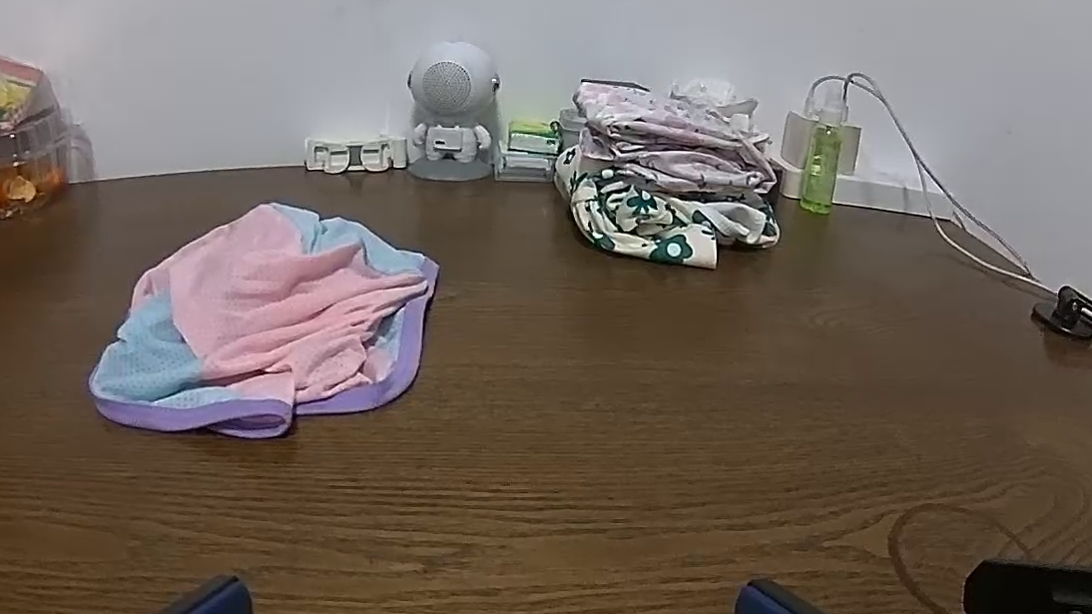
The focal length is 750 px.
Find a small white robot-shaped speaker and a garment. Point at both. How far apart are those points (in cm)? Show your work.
Small white robot-shaped speaker: pixel (454, 81), depth ≈ 64.2 cm
Garment: pixel (287, 311), depth ≈ 38.7 cm
Gap in the image plane ≈ 25.3 cm
Depth gap = 64.2 - 38.7 = 25.5 cm
Total distance = sqrt(gap in the image plane^2 + depth gap^2) = sqrt(25.3^2 + 25.5^2) = 35.9 cm
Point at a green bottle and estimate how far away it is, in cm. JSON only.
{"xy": [820, 167], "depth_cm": 65.2}
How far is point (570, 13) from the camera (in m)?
0.668
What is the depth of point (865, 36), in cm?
65.8
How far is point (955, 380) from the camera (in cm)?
39.9
